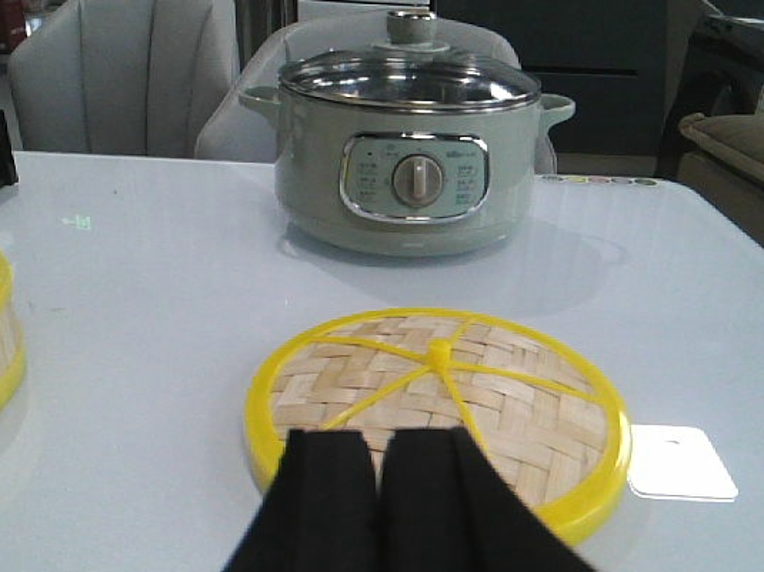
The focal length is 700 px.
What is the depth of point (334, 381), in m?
0.399
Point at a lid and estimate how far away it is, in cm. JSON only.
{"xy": [377, 373], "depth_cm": 40.0}
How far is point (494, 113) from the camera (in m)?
0.566
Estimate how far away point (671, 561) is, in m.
0.335
